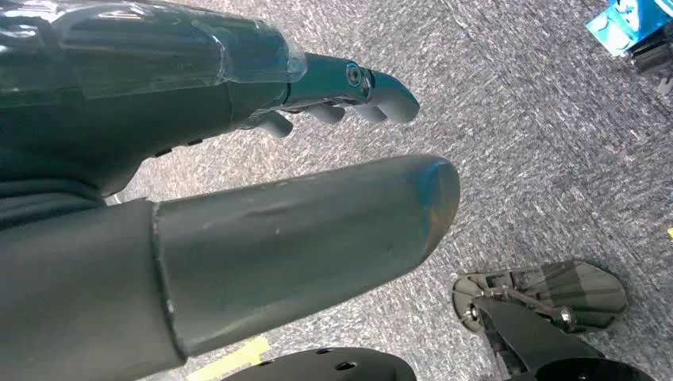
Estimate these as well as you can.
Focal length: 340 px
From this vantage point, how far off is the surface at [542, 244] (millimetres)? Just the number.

430

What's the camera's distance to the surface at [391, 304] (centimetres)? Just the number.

57.7

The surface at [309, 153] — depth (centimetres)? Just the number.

66.3

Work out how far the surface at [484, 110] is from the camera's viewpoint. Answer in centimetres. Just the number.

46.0

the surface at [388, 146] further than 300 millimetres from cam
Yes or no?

yes

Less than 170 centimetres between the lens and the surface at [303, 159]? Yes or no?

yes

